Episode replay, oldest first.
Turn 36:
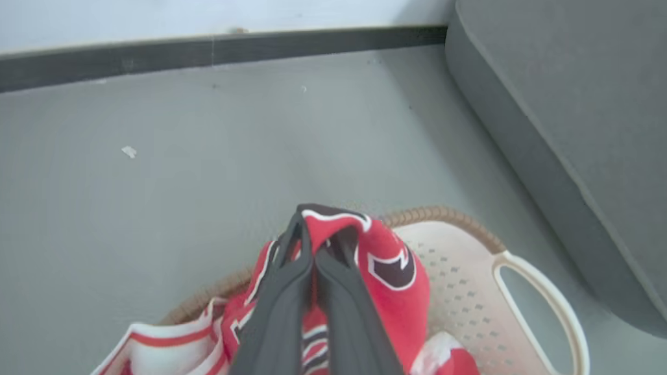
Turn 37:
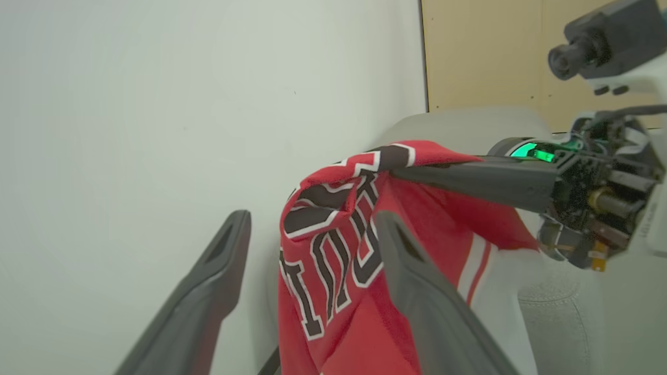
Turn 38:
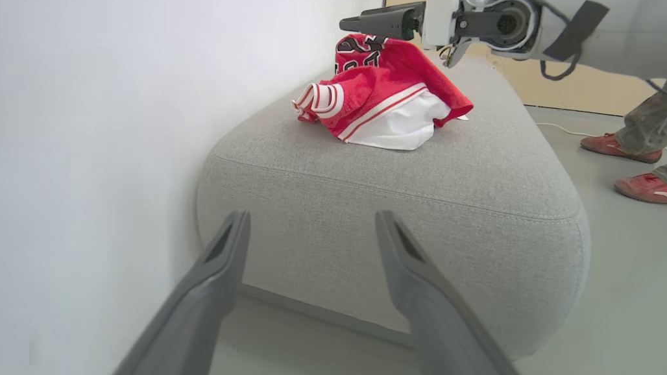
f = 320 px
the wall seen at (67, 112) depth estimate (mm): 331
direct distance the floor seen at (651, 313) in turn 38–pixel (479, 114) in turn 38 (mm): 606
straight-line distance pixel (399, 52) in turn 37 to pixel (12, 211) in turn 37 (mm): 1302
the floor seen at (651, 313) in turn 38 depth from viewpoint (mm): 695
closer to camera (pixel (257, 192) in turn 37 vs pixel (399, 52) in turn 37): pixel (257, 192) in turn 37
